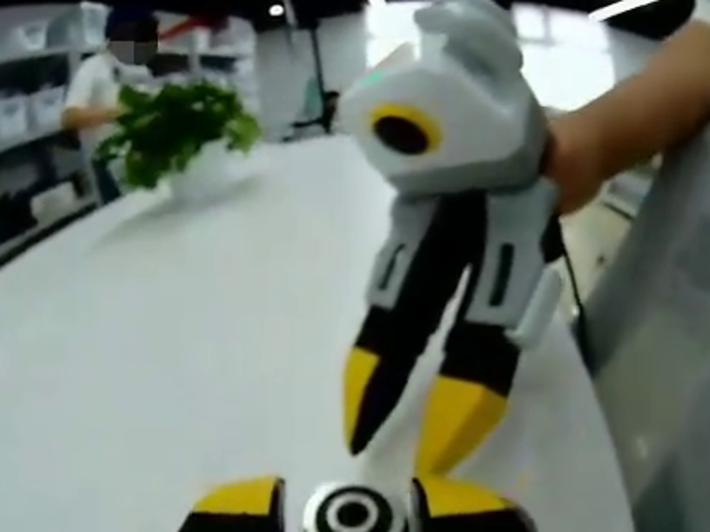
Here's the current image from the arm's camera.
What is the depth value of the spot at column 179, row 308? That's 12.9 inches.
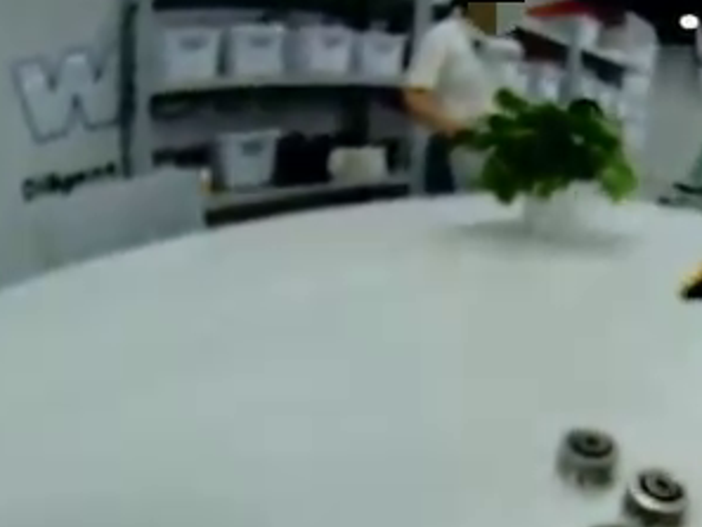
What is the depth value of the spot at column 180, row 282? That's 30.1 inches.
